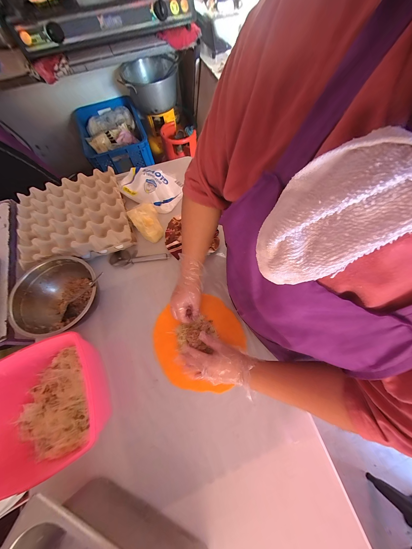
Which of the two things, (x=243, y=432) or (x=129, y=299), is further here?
(x=129, y=299)

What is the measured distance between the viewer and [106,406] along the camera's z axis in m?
0.364

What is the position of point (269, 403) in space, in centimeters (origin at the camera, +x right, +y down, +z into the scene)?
(13.8, 28.2, 40.1)

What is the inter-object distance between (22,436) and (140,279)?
1.286ft

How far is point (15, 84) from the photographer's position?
2.389 ft

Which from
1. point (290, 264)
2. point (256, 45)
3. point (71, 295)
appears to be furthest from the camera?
point (71, 295)

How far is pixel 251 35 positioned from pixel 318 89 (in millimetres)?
88

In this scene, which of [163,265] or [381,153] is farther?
[163,265]

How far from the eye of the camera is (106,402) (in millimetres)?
369

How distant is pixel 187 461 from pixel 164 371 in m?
0.178

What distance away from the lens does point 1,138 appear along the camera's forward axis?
76.3 cm

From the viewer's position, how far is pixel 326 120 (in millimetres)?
139

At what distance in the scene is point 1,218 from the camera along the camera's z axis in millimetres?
564

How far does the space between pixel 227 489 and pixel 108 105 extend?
190.6 centimetres

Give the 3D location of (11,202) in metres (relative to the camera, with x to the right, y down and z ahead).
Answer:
(-0.625, -0.230, 0.591)

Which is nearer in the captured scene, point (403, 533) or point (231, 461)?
point (231, 461)

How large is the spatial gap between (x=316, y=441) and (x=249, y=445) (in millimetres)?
132

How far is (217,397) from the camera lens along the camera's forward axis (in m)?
0.428

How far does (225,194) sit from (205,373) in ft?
1.107

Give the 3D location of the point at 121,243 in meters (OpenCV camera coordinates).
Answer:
(-0.240, -0.089, 0.524)

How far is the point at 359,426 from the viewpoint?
0.248m

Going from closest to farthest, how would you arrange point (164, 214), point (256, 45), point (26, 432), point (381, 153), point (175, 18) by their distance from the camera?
1. point (381, 153)
2. point (256, 45)
3. point (26, 432)
4. point (164, 214)
5. point (175, 18)

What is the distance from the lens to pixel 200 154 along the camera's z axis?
31.5 cm
